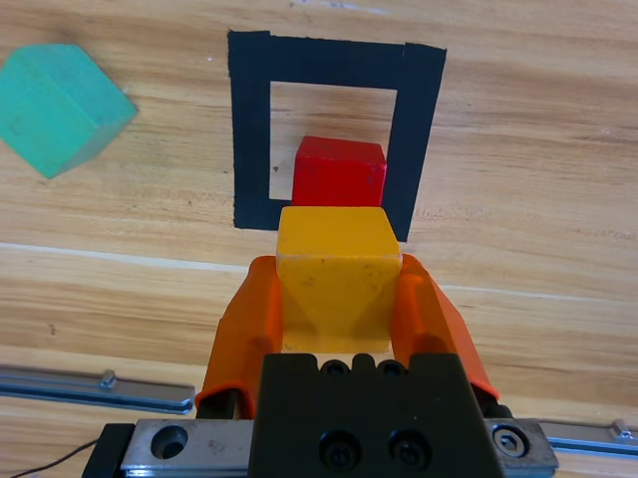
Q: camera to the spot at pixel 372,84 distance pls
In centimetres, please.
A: In camera coordinates, the spot at pixel 372,84 has a depth of 18.9 centimetres.
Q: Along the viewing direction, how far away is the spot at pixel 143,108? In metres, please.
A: The estimated depth of the spot at pixel 143,108 from the camera is 0.201 metres.
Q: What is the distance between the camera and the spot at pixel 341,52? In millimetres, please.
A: From where the picture was taken, the spot at pixel 341,52 is about 183 millimetres away.
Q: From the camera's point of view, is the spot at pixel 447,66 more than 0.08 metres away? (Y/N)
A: Y.
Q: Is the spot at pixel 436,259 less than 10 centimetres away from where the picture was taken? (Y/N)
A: N.
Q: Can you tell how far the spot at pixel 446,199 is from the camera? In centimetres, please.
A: Along the camera's viewing axis, the spot at pixel 446,199 is 21.5 centimetres out.
